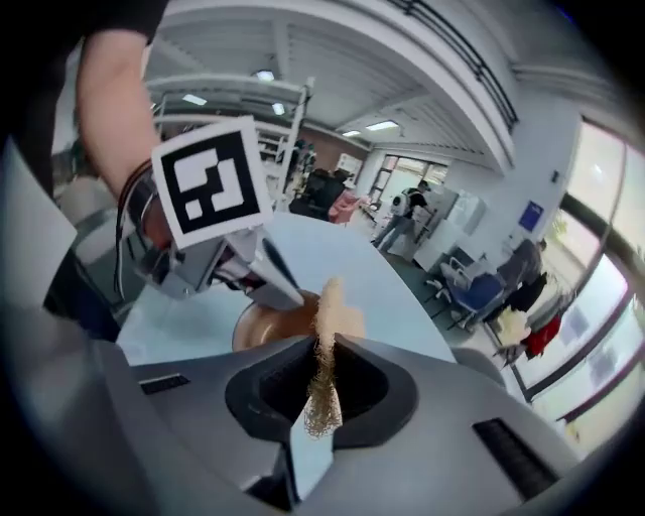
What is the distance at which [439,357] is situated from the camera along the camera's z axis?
279mm

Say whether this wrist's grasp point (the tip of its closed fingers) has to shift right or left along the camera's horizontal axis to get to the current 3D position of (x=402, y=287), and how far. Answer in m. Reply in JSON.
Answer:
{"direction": "right", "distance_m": 0.258}

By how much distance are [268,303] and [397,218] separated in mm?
3238

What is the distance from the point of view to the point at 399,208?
8.592ft

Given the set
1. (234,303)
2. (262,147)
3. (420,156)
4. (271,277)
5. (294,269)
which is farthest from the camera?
(262,147)

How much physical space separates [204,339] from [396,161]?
19.846ft

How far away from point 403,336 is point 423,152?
509.3 cm

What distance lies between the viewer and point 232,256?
4.09 inches

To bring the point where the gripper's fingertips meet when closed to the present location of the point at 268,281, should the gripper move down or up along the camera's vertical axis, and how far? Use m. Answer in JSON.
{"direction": "up", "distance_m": 0.033}

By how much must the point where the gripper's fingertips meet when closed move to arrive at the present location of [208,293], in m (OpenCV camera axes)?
(-0.205, 0.010, 0.122)

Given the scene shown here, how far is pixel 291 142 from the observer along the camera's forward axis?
46.88 inches

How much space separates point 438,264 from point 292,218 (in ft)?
9.773

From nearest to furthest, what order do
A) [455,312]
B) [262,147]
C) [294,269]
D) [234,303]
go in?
[234,303] → [294,269] → [455,312] → [262,147]

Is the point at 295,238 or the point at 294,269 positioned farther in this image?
the point at 295,238

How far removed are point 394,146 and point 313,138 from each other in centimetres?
277.1

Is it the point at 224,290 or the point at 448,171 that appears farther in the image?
the point at 448,171

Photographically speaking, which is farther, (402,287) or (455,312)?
(455,312)

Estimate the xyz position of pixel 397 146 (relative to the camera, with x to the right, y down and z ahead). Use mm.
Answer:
(2347, -3697, 4061)

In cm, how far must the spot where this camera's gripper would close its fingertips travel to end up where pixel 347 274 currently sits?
32.0

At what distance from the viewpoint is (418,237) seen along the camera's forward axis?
2.987 m

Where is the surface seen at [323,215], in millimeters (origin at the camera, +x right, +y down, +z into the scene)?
(-49, -654, 2222)

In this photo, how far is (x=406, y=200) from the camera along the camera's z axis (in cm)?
253.4

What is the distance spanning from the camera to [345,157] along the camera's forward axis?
192.94 inches

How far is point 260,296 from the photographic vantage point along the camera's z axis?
0.135 m

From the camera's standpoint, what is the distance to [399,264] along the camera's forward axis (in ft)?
8.392

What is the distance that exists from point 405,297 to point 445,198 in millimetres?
3218

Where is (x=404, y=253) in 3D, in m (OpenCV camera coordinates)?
(1.812, -0.122, 3.284)
